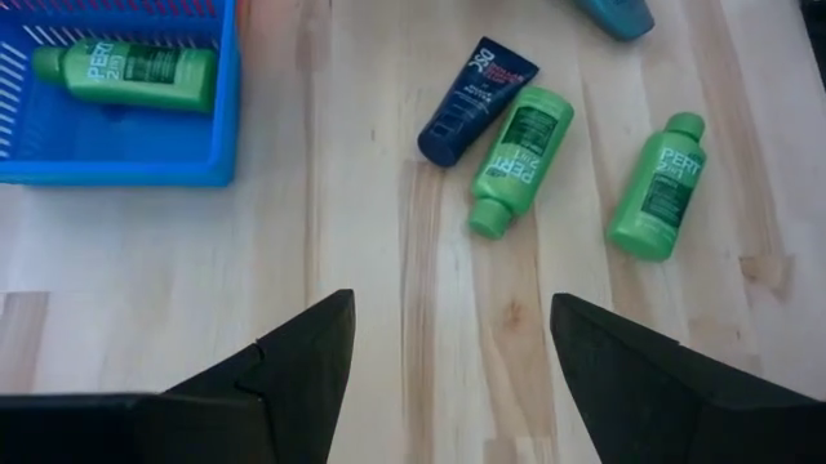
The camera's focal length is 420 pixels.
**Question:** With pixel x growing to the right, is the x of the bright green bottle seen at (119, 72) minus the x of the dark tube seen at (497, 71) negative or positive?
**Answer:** negative

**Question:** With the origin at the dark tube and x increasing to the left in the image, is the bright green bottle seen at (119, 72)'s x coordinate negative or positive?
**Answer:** positive

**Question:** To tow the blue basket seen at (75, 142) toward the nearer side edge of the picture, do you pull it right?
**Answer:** no

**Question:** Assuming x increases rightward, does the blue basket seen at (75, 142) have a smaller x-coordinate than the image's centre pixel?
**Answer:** yes

